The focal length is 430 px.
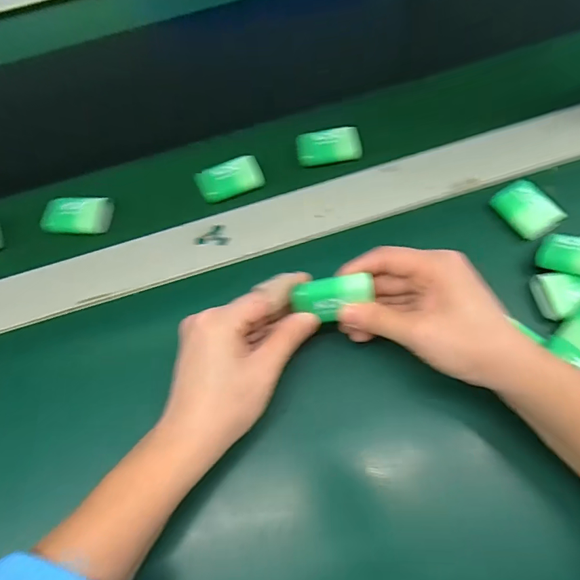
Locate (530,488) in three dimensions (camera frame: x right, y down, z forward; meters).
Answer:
(0.157, 0.129, 0.278)

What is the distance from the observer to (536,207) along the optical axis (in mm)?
351

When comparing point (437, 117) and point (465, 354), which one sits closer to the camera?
point (465, 354)

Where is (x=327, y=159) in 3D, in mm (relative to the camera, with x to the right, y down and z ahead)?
(34, -119, 397)

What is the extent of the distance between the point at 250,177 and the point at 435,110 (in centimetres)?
23.8

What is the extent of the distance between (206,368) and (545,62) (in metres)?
0.422

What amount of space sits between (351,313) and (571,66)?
1.089 ft

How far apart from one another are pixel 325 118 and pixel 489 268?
271mm

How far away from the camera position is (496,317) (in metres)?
0.252

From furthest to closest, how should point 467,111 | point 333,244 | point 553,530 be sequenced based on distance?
point 467,111
point 333,244
point 553,530

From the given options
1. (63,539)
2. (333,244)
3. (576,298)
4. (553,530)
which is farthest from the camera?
(333,244)

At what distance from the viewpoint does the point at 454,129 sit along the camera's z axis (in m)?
0.481

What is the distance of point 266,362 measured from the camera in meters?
0.255

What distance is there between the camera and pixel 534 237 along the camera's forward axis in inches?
13.71

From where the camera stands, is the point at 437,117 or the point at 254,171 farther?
the point at 437,117

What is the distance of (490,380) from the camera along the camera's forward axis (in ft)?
0.808

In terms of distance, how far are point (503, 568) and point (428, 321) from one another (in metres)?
0.169

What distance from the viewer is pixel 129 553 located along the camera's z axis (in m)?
0.224

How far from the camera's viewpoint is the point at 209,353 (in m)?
0.244

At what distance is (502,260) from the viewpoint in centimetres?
36.3

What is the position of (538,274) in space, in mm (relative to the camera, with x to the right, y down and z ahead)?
(188, -12, 328)

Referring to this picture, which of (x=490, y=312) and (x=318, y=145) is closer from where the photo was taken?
(x=490, y=312)

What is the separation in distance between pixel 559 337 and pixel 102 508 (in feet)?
1.038
